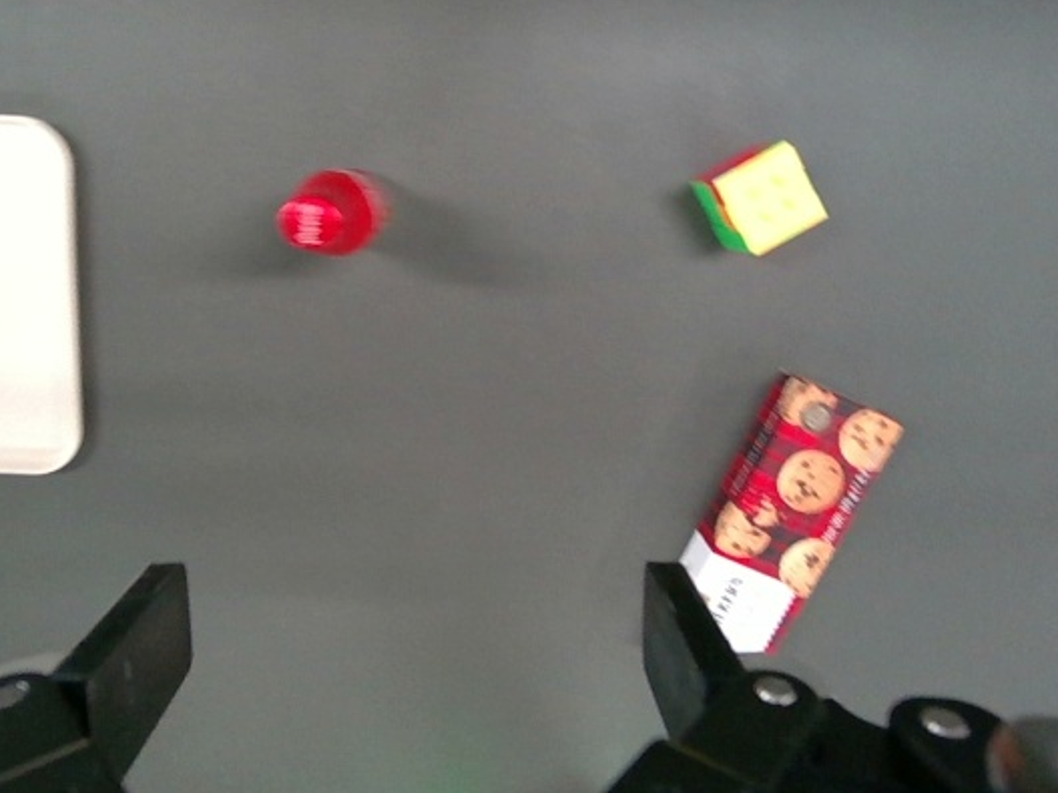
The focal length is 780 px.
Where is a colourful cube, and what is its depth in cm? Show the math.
Position in the image: (757, 199)
Endpoints: (713, 224), (808, 176)
Span in the image = sqrt((808 - 713)^2 + (224 - 176)^2) = 106 px
Actual span: about 6.8 cm
Depth = focal length * actual span / span in the image = 780 * 6.8 / 106 = 50.0 cm
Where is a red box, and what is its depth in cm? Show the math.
Position in the image: (765, 541)
Endpoints: (723, 482), (837, 547)
Span in the image = sqrt((837 - 723)^2 + (547 - 482)^2) = 131 px
Actual span: about 9.5 cm
Depth = focal length * actual span / span in the image = 780 * 9.5 / 131 = 56.6 cm
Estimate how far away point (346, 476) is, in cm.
60.2
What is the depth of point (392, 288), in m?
0.58
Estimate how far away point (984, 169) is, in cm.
57.5
